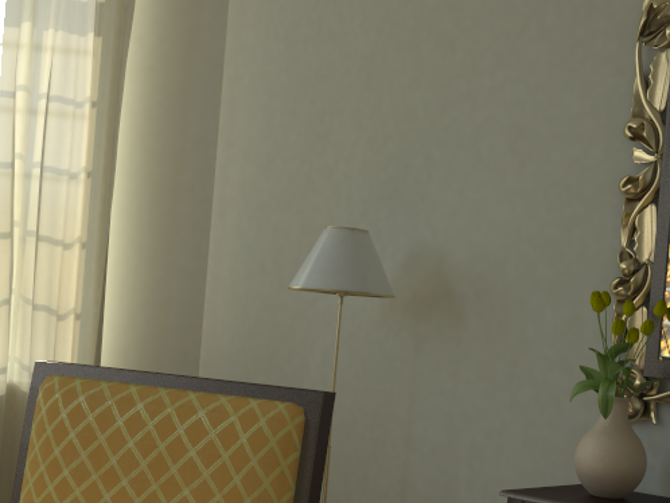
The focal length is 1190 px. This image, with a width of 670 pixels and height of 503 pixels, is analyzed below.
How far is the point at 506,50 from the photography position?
422 centimetres

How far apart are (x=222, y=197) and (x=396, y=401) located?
132 cm

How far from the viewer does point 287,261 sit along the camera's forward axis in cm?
487

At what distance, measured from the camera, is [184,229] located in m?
5.21

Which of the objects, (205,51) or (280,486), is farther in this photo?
(205,51)

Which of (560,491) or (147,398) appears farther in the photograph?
(560,491)

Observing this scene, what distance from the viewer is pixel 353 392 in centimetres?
455

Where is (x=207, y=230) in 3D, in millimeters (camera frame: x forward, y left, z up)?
(5213, 548, 87)

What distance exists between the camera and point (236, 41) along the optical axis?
205 inches

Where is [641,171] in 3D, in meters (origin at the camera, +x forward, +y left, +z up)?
(3.80, -0.98, 0.25)

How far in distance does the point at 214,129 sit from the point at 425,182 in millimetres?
1218

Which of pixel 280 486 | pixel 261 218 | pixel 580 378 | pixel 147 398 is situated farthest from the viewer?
pixel 261 218

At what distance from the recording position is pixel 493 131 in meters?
4.22

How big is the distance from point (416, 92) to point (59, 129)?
1544mm

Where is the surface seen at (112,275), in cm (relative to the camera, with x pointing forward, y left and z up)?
(519, 96, -10)

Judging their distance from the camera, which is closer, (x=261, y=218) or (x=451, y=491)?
(x=451, y=491)

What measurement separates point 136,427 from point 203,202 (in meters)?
3.06

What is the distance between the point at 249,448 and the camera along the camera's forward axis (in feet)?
6.87

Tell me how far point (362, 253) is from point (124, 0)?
1.72 metres

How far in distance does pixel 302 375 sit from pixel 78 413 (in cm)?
249

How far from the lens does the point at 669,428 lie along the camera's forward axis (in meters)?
3.63

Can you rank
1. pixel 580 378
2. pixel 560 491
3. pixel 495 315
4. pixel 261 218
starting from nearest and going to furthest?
pixel 560 491
pixel 580 378
pixel 495 315
pixel 261 218

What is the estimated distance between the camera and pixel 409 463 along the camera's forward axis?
170 inches
